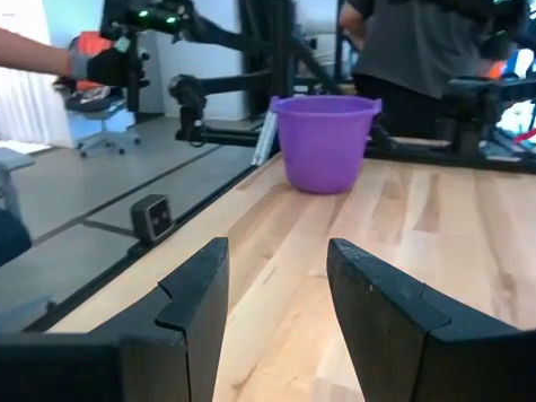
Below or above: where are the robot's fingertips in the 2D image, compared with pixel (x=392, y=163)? The robot's fingertips appear below pixel (x=392, y=163) in the 2D image.
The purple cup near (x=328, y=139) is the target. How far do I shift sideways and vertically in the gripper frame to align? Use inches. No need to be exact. It's 4 inches right and 2 inches down in the gripper's frame.
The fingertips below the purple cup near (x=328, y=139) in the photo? Yes.
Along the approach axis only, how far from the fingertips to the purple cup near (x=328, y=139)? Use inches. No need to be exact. Close to 16 inches.
